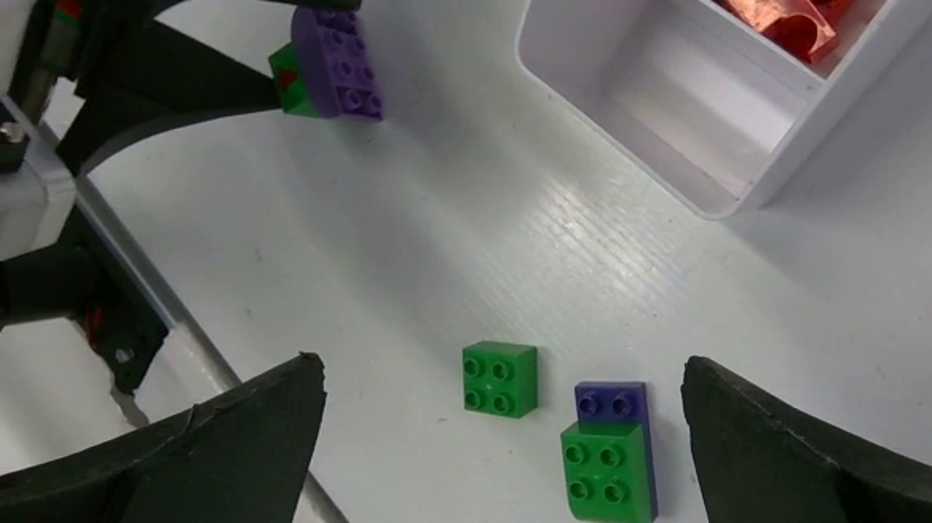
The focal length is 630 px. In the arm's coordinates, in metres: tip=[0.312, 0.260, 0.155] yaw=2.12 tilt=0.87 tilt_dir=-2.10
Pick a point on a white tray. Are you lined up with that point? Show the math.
White tray: at (679, 78)
Going straight down, the gripper lands at: (674, 295)
Gap right in the image ≈ 0.000 m
Gap up in the image ≈ 0.090 m
Image right, in the arm's axes = (cos(yaw), sin(yaw)) = (cos(2.12), sin(2.12)) = (-0.522, 0.853)
Image up, in the arm's axes = (-sin(yaw), cos(yaw)) = (-0.853, -0.522)
Move = gap right × image right + gap up × image up = 0.000 × (-0.522, 0.853) + 0.090 × (-0.853, -0.522) = (-0.077, -0.047) m
Goal = tip + move = (0.312, 0.260) + (-0.077, -0.047) = (0.235, 0.213) m
Length of the move = √((-0.077)² + (-0.047)²) = 0.090 m
Lined up (within 0.02 m)? 0.090 ≥ 0.02, so no
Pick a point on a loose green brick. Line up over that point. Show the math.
Loose green brick: at (500, 380)
Going straight down, the gripper lands at: (674, 295)
Gap right in the image ≈ -0.075 m
Gap up in the image ≈ -0.043 m
Image right, in the arm's axes = (cos(yaw), sin(yaw)) = (cos(2.12), sin(2.12)) = (-0.522, 0.853)
Image up, in the arm's axes = (-sin(yaw), cos(yaw)) = (-0.853, -0.522)
Move = gap right × image right + gap up × image up = -0.075 × (-0.522, 0.853) + (-0.043) × (-0.853, -0.522) = (0.076, -0.042) m
Goal = tip + move = (0.312, 0.260) + (0.076, -0.042) = (0.388, 0.218) m
Length of the move = √(0.076² + (-0.042)²) = 0.087 m
Lined up before moving (within 0.02 m)? 0.087 ≥ 0.02, so no
